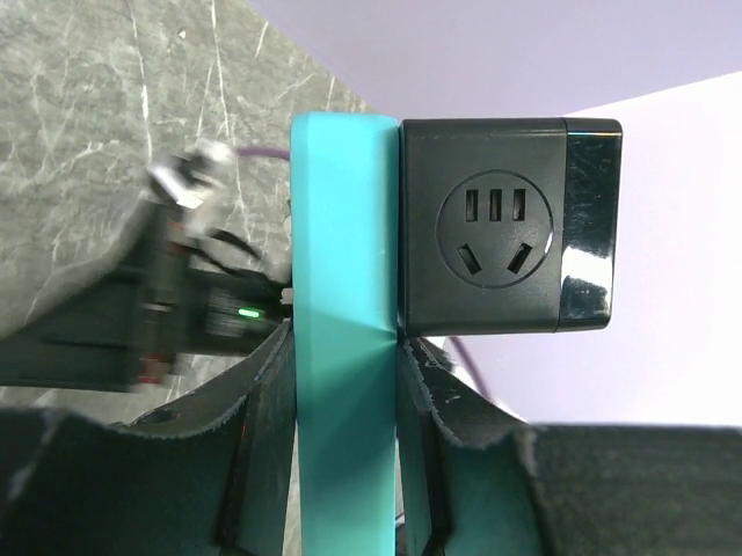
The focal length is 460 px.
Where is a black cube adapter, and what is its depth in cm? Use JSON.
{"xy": [508, 203], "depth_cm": 12.0}
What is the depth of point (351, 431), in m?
0.133
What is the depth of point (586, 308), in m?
0.125
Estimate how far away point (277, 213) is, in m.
0.557
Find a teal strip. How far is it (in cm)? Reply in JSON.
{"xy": [343, 153], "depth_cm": 12.0}
